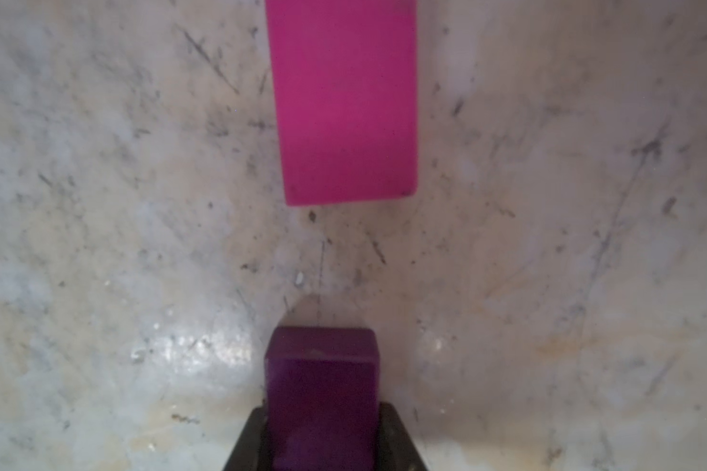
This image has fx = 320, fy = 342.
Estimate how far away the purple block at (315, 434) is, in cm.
8.5
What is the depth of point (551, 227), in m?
0.085
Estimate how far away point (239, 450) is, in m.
0.075
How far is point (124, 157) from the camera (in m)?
0.085
